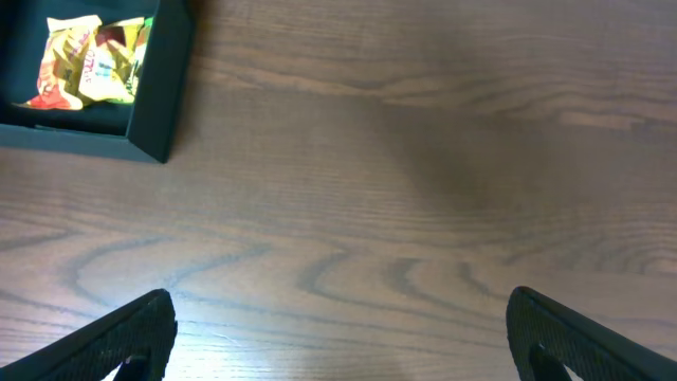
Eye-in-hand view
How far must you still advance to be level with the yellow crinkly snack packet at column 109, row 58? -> Roughly 0.298m.
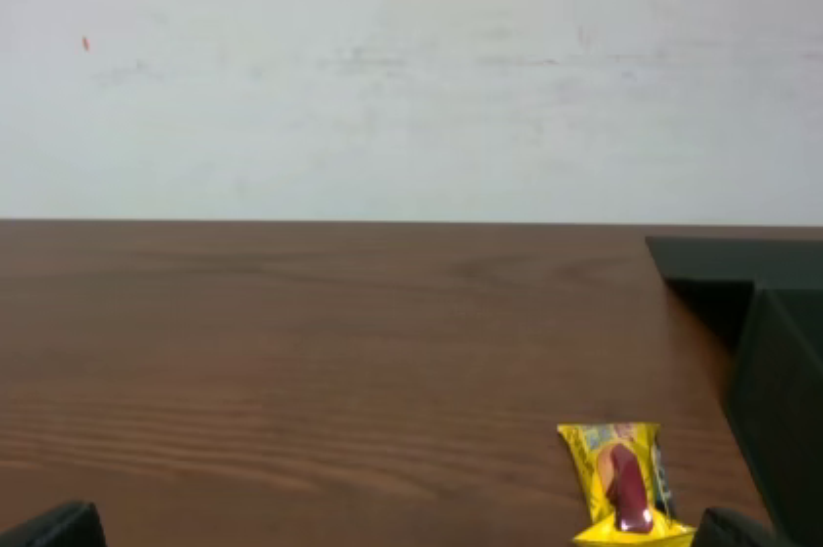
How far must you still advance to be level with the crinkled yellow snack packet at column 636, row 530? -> Roughly 0.132m.
